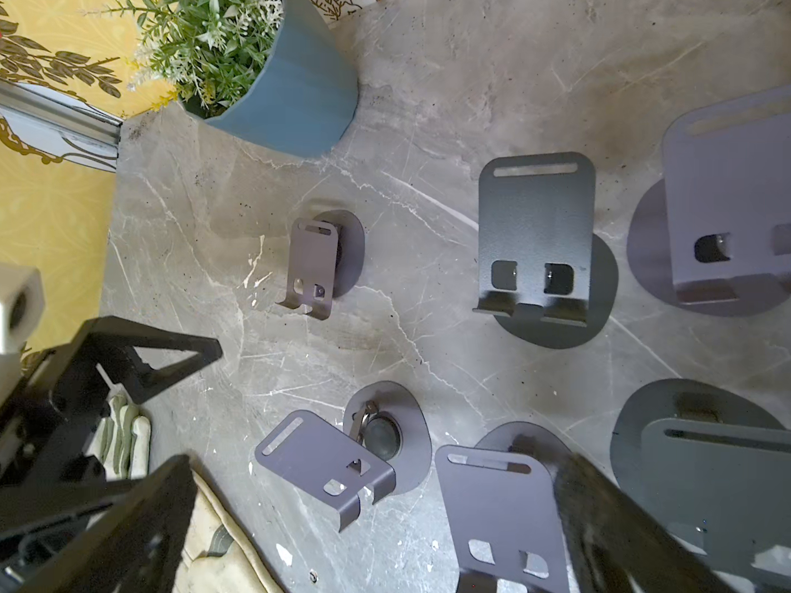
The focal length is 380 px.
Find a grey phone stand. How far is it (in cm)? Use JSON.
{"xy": [346, 456], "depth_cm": 24.8}
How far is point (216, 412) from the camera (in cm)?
43.3
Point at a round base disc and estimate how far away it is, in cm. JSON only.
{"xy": [554, 336], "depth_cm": 26.4}
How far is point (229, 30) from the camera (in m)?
0.276
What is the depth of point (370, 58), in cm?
38.6
